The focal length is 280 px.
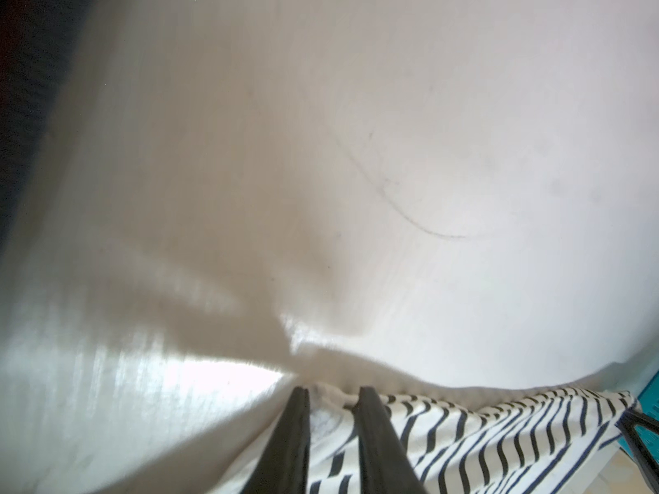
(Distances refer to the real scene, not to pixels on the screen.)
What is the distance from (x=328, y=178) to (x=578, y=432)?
365 millimetres

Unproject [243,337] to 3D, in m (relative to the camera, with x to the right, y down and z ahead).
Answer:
(-0.027, 0.027, 0.089)

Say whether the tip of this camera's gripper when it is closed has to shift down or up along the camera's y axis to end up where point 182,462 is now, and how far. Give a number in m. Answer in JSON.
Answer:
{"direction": "down", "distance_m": 0.021}

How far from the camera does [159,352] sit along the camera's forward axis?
0.261 ft

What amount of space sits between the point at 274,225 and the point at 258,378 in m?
0.053

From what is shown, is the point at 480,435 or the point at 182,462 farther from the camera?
the point at 480,435

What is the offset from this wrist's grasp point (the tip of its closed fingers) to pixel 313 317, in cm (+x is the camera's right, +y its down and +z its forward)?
(-0.8, -2.7, 0.2)

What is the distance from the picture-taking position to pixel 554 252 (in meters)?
0.144

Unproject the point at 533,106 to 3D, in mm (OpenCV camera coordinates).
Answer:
(75, -48, 99)

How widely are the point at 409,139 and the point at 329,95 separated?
0.029 m

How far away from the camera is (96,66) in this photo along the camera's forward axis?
5.3cm

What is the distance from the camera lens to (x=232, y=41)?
2.34 inches

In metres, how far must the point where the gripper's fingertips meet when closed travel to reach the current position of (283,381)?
0.021

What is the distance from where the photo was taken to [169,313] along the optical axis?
76mm

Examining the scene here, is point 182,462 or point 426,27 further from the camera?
point 182,462

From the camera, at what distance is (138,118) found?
5.8 centimetres

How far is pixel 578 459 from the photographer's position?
0.300 m

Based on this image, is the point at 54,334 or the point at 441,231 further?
the point at 441,231

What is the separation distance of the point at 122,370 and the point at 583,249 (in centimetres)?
22.0

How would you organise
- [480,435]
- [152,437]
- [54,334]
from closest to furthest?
[54,334]
[152,437]
[480,435]

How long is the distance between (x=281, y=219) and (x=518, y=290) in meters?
0.135

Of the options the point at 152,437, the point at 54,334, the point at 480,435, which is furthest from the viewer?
the point at 480,435

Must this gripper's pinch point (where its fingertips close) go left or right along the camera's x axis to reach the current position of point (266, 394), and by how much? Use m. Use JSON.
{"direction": "left", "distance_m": 0.025}

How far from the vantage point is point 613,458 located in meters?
0.551

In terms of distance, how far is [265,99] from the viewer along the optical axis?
66 millimetres

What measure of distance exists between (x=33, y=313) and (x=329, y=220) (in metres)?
0.074

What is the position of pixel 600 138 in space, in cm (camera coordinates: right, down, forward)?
(12.4, -4.7, 12.3)
